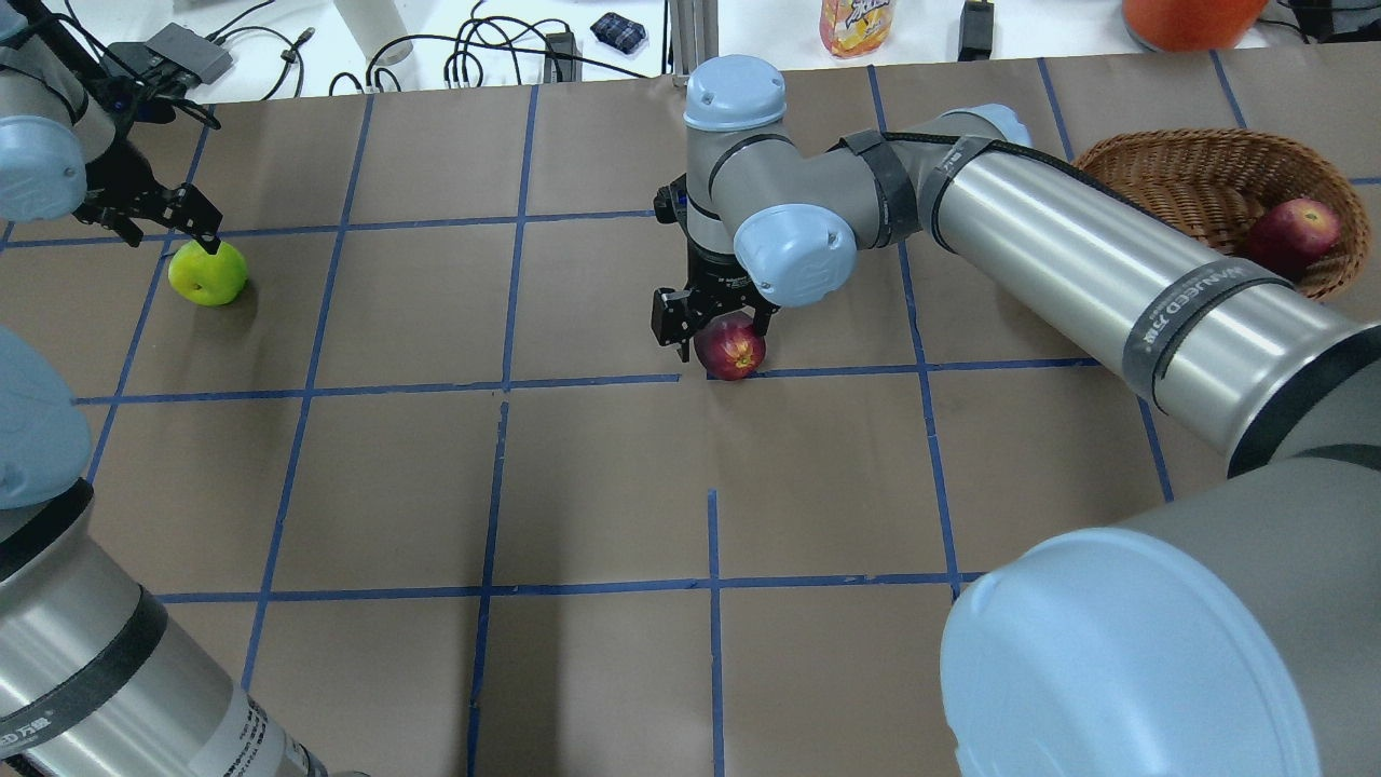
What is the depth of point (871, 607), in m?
0.769
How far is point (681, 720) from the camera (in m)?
0.730
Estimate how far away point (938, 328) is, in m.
0.897
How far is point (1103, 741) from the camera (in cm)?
19.6
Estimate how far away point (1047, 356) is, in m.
0.869
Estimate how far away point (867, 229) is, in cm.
53.3
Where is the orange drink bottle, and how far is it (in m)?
(847, 29), 1.148 m
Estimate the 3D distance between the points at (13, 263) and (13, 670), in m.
0.934
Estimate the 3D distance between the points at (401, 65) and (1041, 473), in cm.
113.0
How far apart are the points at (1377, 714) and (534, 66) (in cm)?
125.5
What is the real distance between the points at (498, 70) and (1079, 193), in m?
1.031
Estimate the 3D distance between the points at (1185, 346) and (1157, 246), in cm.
6.2
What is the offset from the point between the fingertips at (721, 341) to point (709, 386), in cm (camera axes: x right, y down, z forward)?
-1.2, 5.0, 5.0
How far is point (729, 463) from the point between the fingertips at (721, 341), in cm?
13.6
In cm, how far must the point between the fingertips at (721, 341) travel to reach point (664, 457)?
14.4
